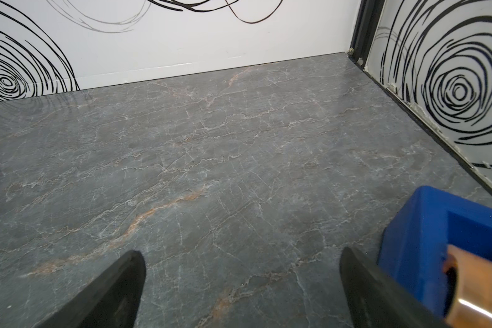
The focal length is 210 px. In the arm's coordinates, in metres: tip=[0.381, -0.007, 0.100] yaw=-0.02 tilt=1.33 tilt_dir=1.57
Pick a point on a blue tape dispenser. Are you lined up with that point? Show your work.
Blue tape dispenser: at (468, 237)
Going straight down, the gripper lands at: (250, 314)
Offset right in the image ~ 0.130 m
Offset up in the image ~ 0.021 m
Image right, in the arm's axes = (cos(yaw), sin(yaw)) = (cos(-0.02), sin(-0.02)) = (1.000, -0.020)
Image up, in the arm's axes = (-sin(yaw), cos(yaw)) = (0.020, 1.000)
Move = offset right * image right + offset up * image up = 0.130 * (1.000, -0.020) + 0.021 * (0.020, 1.000) = (0.130, 0.018) m
Goal = tip + move = (0.381, -0.007) + (0.130, 0.018) = (0.511, 0.011) m
Length of the move = sqrt(0.130**2 + 0.018**2) = 0.131 m
Lined up (within 0.02 m)? 0.131 >= 0.02, so no
